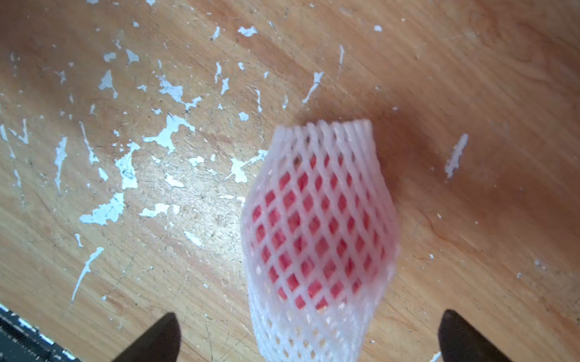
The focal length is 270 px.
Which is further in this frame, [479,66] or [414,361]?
[414,361]

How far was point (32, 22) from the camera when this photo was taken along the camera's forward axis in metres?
0.188

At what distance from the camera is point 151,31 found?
0.179 metres

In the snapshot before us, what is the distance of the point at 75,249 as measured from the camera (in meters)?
0.213

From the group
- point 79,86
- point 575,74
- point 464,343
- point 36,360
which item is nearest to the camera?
point 464,343

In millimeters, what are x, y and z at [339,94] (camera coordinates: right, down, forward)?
(33, -53, 170)

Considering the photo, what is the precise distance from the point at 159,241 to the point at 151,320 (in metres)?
0.061

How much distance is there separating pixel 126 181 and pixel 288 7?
156 millimetres

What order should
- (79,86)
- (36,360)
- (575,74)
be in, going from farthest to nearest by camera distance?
(36,360)
(79,86)
(575,74)

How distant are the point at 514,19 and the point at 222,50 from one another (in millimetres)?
183

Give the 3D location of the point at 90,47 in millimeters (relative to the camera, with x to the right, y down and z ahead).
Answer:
(-131, -83, 186)

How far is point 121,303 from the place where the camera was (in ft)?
0.710

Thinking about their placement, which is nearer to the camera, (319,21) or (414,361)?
(319,21)

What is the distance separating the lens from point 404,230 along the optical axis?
0.180 meters

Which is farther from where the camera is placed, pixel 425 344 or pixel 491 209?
pixel 425 344

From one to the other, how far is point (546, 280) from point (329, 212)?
0.561 feet

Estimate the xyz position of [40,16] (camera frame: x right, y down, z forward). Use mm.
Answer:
(-163, -102, 187)

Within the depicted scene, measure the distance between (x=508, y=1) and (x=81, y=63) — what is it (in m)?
0.276

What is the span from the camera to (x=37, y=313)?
0.743 ft

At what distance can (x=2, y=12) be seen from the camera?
189 mm

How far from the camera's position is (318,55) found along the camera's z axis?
0.168 meters

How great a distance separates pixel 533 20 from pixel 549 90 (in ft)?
0.135

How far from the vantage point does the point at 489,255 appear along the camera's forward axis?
0.574ft
